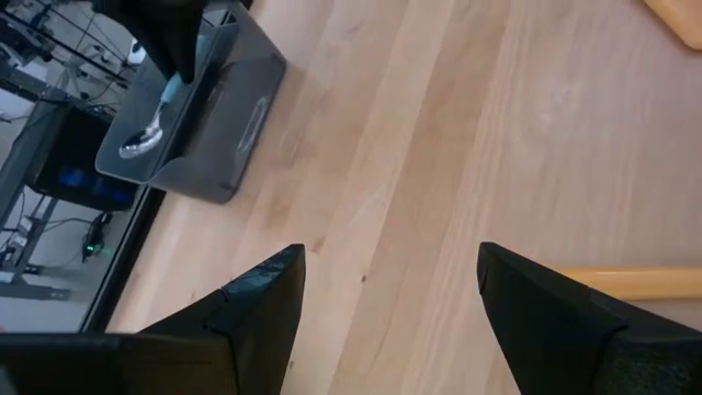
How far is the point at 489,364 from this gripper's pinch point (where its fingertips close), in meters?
0.13

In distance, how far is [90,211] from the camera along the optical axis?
2373 mm

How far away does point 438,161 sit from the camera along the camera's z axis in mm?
252

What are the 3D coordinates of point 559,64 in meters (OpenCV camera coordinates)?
(0.134, -0.089, 0.230)

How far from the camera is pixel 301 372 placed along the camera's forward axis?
0.25 metres

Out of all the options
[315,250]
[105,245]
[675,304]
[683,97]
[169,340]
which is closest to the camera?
[169,340]

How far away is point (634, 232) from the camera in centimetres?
18.0

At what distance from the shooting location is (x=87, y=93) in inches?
117.17

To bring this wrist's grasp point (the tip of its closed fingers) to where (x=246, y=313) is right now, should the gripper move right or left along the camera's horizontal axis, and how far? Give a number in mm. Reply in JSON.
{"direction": "left", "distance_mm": 30}

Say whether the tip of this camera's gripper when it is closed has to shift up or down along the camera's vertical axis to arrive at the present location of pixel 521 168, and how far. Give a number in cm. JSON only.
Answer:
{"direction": "up", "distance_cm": 3.9}

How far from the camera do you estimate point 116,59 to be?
8.978 ft

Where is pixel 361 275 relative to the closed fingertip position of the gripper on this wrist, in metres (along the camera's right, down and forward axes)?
(-0.005, 0.035, 0.144)

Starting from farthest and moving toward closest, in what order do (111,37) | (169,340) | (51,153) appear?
(111,37)
(51,153)
(169,340)

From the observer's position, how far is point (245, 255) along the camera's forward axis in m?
0.32

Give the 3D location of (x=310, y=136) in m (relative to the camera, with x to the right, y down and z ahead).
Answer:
(-0.040, -0.059, 0.329)

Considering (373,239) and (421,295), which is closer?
(421,295)

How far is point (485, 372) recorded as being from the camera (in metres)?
0.19

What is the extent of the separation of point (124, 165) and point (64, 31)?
11.917ft

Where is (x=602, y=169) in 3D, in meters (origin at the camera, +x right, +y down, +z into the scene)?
(0.139, -0.017, 0.197)

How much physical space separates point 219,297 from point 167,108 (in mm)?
414

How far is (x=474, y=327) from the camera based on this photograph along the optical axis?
204 mm

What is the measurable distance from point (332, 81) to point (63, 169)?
2226 millimetres

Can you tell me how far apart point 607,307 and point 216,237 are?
340 mm

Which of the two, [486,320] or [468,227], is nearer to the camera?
[486,320]

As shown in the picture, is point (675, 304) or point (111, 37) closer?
point (675, 304)

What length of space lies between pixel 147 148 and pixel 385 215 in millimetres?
296

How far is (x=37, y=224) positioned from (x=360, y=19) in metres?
2.85
